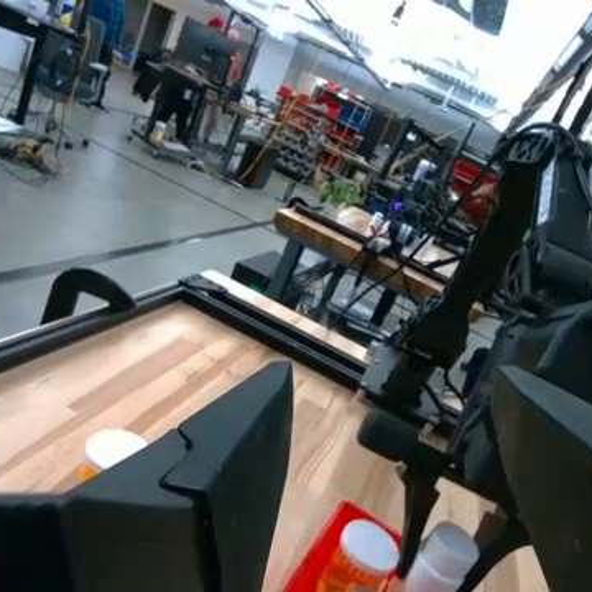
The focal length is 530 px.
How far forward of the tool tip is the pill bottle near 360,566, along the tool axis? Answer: About 19.4 cm.
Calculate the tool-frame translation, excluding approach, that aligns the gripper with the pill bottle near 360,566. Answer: 0.5 cm to the left; 25.1 cm down.
